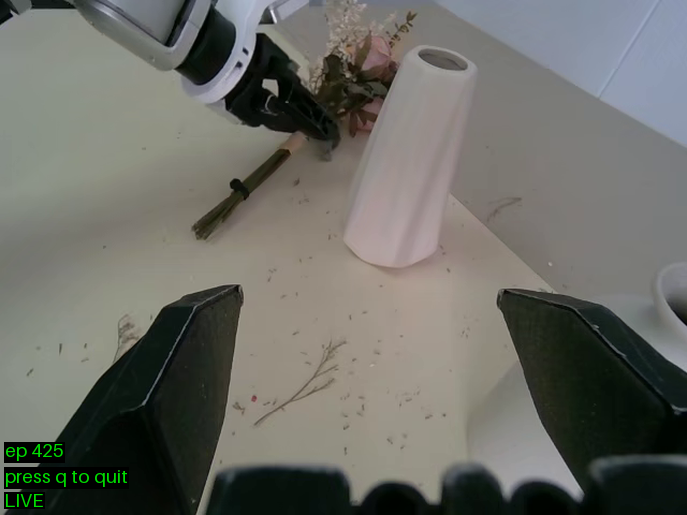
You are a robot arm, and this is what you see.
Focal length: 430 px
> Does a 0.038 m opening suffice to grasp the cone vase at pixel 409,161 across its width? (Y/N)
N
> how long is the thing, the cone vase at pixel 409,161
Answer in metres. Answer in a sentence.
I'd guess 0.144 m.
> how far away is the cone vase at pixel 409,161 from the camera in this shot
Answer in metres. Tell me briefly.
Roughly 0.255 m.
